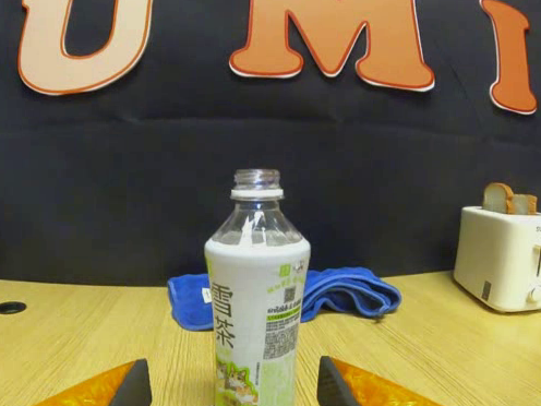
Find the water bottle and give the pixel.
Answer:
[255,317]

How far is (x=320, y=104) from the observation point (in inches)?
20.34

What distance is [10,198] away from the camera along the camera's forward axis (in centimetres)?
47.1

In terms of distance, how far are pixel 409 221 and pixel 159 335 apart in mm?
463

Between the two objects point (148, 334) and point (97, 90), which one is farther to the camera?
point (97, 90)

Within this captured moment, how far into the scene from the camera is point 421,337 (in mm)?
357

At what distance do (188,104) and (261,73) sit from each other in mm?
121

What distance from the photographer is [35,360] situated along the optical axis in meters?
0.256

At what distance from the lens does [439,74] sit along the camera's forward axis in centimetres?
54.1

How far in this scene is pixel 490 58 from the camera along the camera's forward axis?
1.793 ft

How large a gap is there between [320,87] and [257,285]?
44.1cm

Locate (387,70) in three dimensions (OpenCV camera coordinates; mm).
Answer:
(198, -248, 518)

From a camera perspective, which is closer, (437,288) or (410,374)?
(410,374)

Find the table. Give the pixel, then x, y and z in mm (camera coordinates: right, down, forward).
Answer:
(57,333), at (-248, 174, 328)

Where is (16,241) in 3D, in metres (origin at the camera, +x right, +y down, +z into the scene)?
(-0.437, 0.072, 0.486)

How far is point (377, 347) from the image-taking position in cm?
33.9

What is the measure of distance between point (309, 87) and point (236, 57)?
0.122 metres

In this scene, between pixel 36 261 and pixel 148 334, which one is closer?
pixel 148 334

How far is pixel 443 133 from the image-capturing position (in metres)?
0.565
